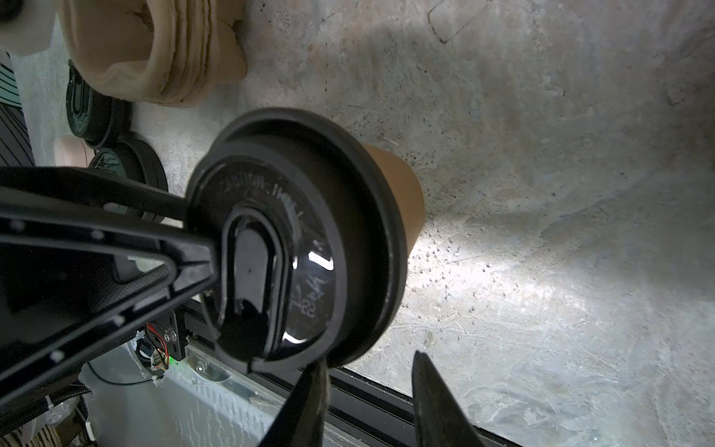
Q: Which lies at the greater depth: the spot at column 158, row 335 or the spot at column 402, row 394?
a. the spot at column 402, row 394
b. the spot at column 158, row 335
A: b
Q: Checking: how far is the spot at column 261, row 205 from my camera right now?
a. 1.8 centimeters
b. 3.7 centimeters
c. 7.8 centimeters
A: c
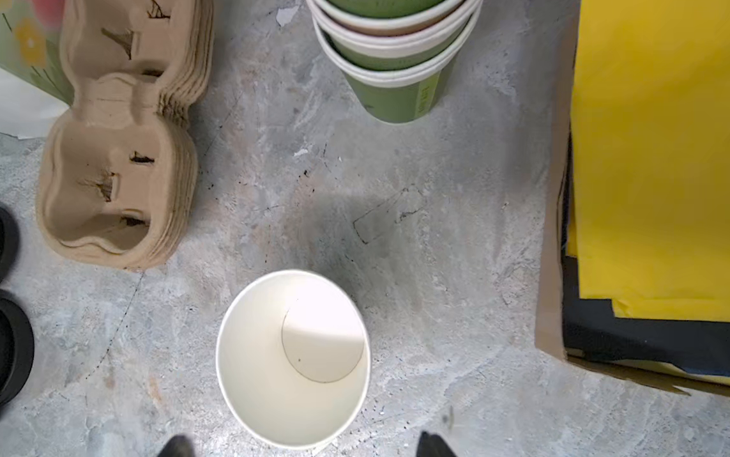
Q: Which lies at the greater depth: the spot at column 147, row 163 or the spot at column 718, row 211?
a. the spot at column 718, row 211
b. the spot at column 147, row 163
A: b
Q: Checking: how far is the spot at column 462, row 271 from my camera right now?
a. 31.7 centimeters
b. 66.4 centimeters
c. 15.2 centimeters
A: a
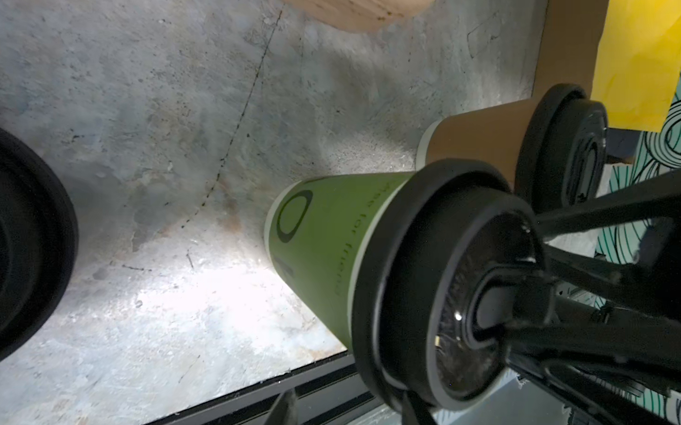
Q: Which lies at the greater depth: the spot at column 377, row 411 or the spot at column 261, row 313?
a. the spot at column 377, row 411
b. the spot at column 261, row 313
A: a
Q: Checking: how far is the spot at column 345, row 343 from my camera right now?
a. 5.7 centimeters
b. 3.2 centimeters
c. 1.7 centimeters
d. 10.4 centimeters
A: d
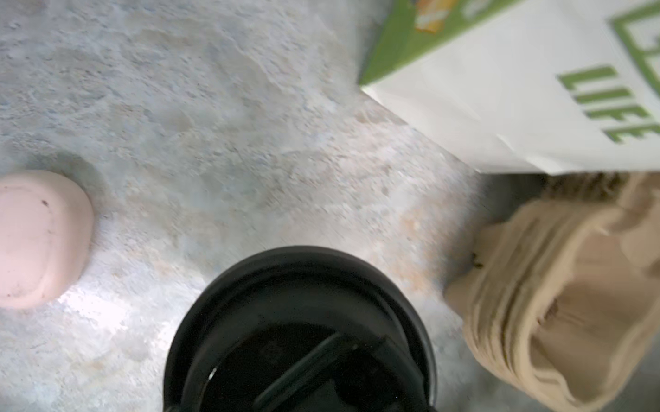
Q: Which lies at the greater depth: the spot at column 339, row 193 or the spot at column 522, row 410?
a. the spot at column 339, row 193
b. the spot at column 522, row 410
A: b
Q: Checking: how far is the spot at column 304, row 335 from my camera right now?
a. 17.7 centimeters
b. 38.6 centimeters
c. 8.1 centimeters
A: c
